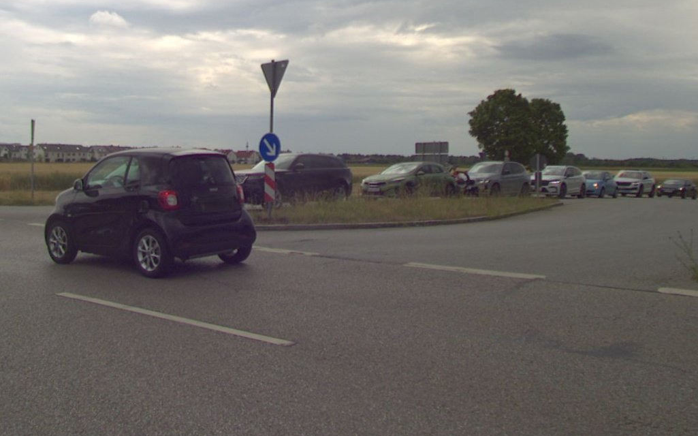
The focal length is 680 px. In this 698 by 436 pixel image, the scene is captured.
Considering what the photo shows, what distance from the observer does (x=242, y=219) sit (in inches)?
290

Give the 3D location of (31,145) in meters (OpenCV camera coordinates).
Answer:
(-10.66, -2.31, 21.49)

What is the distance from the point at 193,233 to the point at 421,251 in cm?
410

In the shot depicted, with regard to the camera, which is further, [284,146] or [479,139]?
[479,139]

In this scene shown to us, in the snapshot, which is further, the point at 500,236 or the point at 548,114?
the point at 548,114

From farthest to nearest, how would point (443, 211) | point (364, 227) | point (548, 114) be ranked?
point (548, 114), point (443, 211), point (364, 227)

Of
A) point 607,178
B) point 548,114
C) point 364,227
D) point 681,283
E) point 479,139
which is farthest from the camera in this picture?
point 548,114

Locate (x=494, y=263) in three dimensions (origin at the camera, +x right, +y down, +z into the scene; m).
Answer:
(1.84, 0.55, 9.36)

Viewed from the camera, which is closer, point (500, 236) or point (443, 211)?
point (500, 236)

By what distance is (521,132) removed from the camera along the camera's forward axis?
60415 mm

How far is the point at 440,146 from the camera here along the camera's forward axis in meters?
38.0

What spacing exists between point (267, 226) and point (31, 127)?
1733cm

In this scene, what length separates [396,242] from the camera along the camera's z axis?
1180cm

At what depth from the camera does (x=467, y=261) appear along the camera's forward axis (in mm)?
9491

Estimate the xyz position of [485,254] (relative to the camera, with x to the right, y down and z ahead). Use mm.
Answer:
(1886, 471, 10284)

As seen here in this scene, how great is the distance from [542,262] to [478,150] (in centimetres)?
5407

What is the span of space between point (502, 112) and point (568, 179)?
89.4 feet

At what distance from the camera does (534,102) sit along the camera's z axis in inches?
2631

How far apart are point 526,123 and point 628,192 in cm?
1730

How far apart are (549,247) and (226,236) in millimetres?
5868

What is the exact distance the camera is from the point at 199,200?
736 cm

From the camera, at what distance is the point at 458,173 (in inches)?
1090

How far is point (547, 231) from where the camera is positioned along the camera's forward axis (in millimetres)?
14611
